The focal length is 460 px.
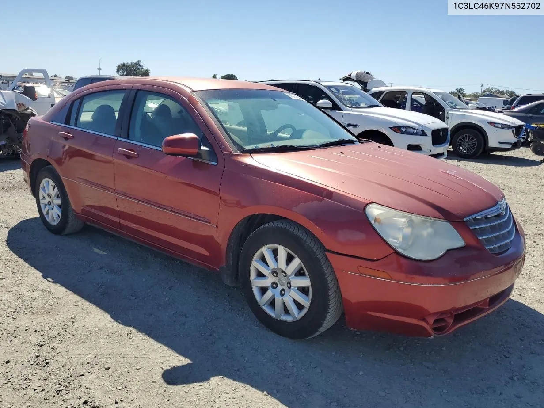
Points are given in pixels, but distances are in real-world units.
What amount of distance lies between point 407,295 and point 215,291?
5.66 feet

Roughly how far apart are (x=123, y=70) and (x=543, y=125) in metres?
77.4

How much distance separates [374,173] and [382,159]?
52 centimetres

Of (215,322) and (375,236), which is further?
(215,322)

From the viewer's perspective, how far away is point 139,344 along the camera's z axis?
3019 millimetres

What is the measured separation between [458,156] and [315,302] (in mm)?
10748

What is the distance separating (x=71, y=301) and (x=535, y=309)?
11.9ft

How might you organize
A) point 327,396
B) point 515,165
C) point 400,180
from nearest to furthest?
point 327,396
point 400,180
point 515,165

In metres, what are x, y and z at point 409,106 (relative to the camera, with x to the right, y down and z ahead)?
(3.68, -2.62, 12.32)

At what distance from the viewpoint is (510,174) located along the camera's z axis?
980 centimetres

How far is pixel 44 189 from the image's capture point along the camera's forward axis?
4.87 meters

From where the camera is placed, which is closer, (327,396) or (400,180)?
(327,396)

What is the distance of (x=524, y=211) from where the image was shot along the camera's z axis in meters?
6.46

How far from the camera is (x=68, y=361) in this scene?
2805mm

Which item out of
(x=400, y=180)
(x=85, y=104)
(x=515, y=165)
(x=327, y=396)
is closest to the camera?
(x=327, y=396)

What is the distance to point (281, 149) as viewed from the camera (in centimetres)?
348

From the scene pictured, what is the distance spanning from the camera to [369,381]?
271 cm

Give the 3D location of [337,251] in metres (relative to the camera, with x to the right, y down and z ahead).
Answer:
(0.39, 0.28, 2.71)

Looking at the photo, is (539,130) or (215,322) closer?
(215,322)

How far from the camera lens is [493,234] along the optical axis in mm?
2896

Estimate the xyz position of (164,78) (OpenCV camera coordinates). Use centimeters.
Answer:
(-95, -111, 407)

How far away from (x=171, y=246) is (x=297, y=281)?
124 cm

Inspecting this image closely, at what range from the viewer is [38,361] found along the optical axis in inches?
111
